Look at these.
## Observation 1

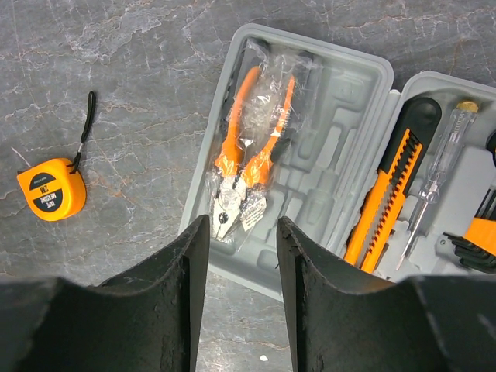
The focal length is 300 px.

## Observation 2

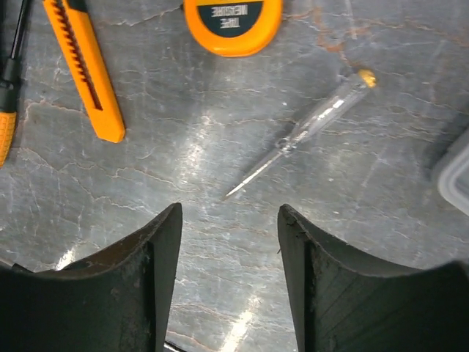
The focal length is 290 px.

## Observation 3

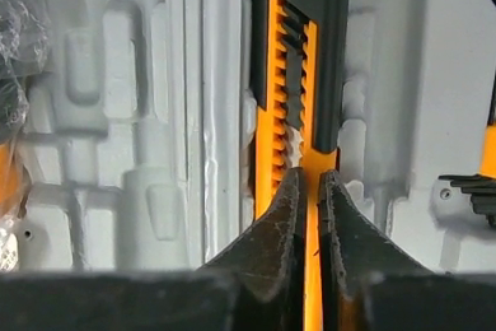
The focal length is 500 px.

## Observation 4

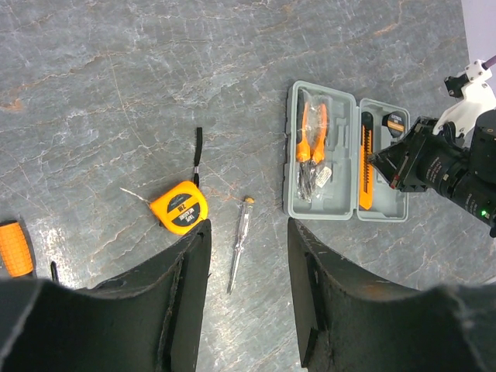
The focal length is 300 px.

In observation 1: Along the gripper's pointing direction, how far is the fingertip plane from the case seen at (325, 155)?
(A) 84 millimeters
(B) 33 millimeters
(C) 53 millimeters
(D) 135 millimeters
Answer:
A
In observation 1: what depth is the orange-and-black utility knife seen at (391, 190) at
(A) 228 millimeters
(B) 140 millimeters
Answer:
A
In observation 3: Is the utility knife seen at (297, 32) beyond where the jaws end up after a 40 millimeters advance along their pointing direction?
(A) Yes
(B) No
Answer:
B
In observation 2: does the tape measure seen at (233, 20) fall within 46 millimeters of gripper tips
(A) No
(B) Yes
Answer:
A
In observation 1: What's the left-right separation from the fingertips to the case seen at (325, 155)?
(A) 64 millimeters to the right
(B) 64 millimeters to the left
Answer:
A
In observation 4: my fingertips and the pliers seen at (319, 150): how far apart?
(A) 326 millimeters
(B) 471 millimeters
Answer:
A
